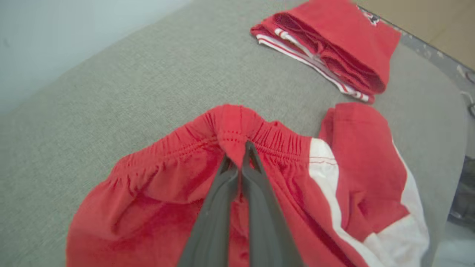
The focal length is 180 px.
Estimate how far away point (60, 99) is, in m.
0.203
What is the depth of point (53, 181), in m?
0.156
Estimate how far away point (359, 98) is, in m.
0.219
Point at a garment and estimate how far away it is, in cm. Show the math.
Pixel: (330, 35)
Opposite edges: (286, 11), (388, 72)
Apparent size = √((388 − 286)² + (72 − 11)²) = 119 px
Physical size ≈ 15.0 cm
Depth = focal length × physical size / apparent size = 180 × 15.0 / 119 = 22.7 cm
